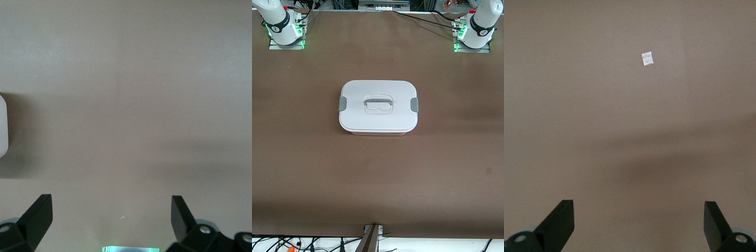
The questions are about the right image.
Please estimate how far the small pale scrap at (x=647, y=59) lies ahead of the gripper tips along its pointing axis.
39 centimetres
